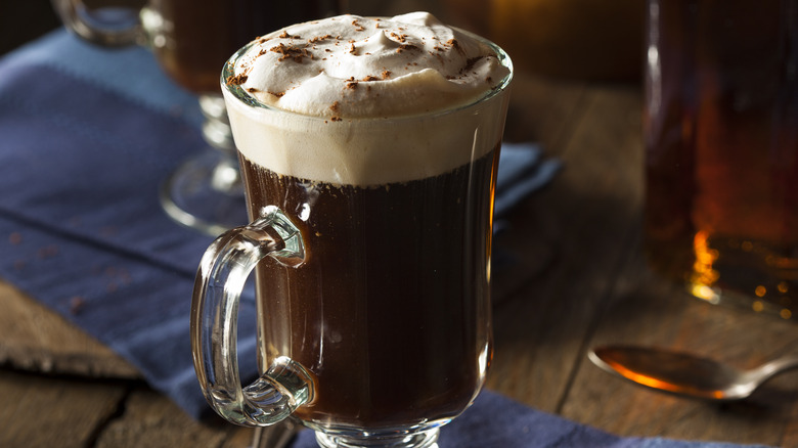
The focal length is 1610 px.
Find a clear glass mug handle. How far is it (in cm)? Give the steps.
Position in the image: (224, 323)
Opposite edges: (242, 227), (245, 423)
Size in the image = sqrt((245 - 242)**2 + (423 - 227)**2) = 196 px
Real size ~ 5.3 cm
Distance = focal length * real size / size in the image = 1610 * 5.3 / 196 = 43.5 cm
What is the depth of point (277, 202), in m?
0.437
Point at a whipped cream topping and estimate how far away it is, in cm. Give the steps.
Position in the image: (367, 100)
Opposite edges: (226, 104), (506, 94)
Size in the image = sqrt((506 - 226)**2 + (104 - 94)**2) = 280 px
Real size ~ 7.4 cm
Distance = focal length * real size / size in the image = 1610 * 7.4 / 280 = 42.5 cm
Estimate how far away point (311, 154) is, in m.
0.420
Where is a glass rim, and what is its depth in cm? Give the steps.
Position in the image: (436, 113)
Opposite edges: (223, 88), (512, 80)
Size in the image = sqrt((512 - 223)**2 + (88 - 80)**2) = 289 px
Real size ~ 7.7 cm
Distance = focal length * real size / size in the image = 1610 * 7.7 / 289 = 42.9 cm
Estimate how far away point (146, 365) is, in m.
0.559
